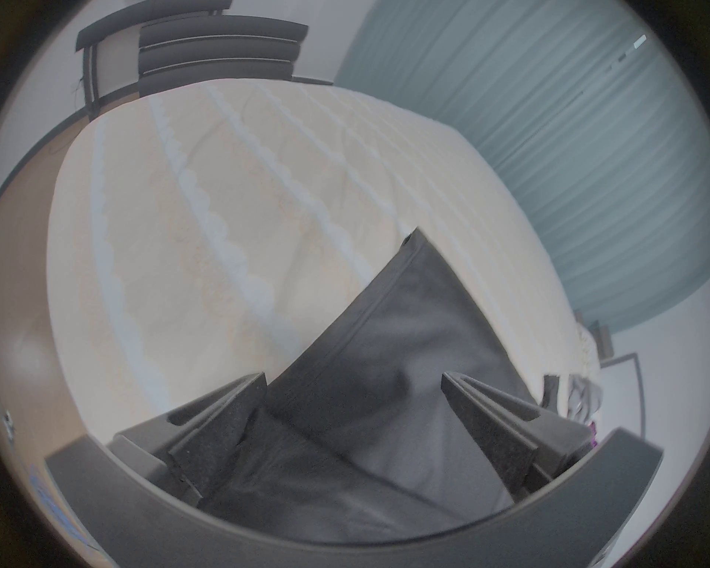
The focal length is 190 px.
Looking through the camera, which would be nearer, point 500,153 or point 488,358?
point 488,358

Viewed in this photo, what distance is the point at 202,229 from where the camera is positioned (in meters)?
0.106

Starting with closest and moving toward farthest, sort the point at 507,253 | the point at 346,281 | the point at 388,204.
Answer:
the point at 346,281 < the point at 388,204 < the point at 507,253

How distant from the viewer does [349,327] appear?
0.128 meters

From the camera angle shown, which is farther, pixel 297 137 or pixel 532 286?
pixel 532 286

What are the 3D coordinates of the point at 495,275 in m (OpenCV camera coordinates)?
(0.233, -0.014, 0.275)

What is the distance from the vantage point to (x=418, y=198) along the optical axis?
24.4cm

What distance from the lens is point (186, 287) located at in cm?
9.1

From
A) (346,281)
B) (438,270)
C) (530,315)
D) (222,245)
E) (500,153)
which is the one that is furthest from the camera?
(500,153)

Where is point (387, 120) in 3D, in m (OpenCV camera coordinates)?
(0.073, -0.364, 0.345)

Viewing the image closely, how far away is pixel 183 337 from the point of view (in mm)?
81

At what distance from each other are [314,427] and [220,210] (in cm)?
15.6

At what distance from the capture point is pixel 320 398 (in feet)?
0.336

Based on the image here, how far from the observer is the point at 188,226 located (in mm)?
102

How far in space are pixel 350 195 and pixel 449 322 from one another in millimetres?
157

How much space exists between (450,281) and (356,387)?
0.467 feet

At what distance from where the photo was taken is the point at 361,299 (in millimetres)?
141

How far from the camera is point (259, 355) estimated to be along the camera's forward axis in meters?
0.099

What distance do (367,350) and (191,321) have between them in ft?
0.363

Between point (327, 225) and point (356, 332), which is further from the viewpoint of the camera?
point (327, 225)

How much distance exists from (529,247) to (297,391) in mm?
809

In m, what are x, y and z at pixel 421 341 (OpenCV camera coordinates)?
(0.054, 0.047, 0.149)

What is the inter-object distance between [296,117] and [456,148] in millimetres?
632
